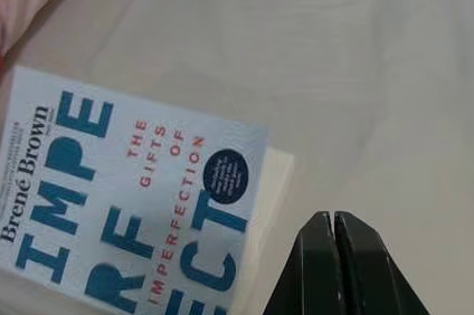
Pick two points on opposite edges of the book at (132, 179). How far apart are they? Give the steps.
Real size ≈ 14.5 cm
Edges: (100, 308), (152, 101)
Size in pixels = sqrt((152 - 100)^2 + (308 - 101)^2) = 213 px
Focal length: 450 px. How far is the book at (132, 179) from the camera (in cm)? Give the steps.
Distance from the camera = focal length * real size / size in pixels = 450 * 14.5 / 213 = 30.6 cm
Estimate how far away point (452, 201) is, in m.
0.327
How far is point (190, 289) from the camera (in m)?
0.290
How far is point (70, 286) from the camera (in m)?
0.308
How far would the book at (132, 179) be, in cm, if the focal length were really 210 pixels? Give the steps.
Distance from the camera = focal length * real size / size in pixels = 210 * 14.5 / 213 = 14.3 cm
